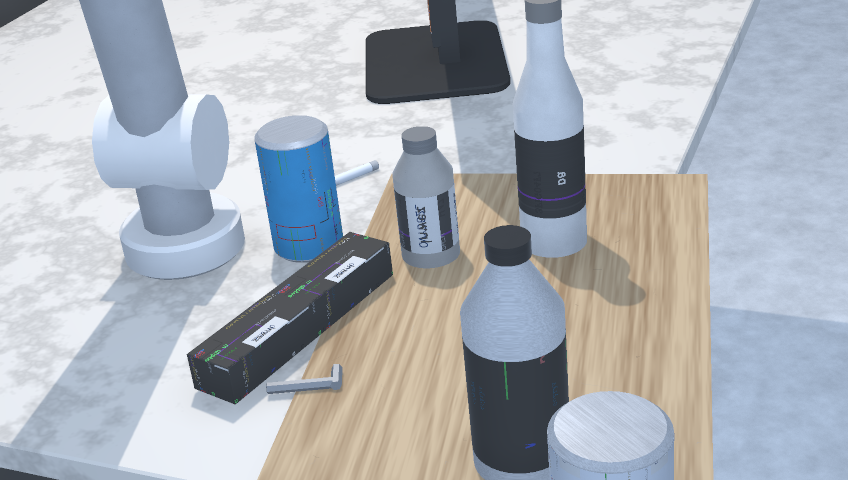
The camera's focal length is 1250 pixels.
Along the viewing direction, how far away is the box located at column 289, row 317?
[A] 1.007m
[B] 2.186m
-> A
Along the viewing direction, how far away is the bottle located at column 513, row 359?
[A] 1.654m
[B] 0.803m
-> B
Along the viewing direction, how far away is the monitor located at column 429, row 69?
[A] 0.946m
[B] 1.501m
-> B
